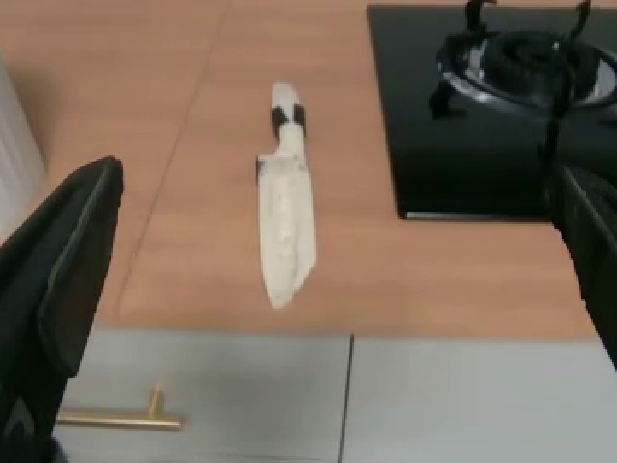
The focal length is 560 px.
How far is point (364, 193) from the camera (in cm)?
46.9
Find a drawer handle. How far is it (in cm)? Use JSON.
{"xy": [152, 421], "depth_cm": 46.9}
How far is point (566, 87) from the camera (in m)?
0.582
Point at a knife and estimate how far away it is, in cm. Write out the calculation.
Position in the image: (286, 197)
Endpoints: (261, 196), (312, 194)
Apparent span = √((312 − 261)² + (196 − 194)²) = 51 px
Real span ≈ 4.1 cm
Depth = focal length × real span ÷ apparent span = 560 × 4.1 ÷ 51 = 45.0 cm
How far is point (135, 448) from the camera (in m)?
0.544
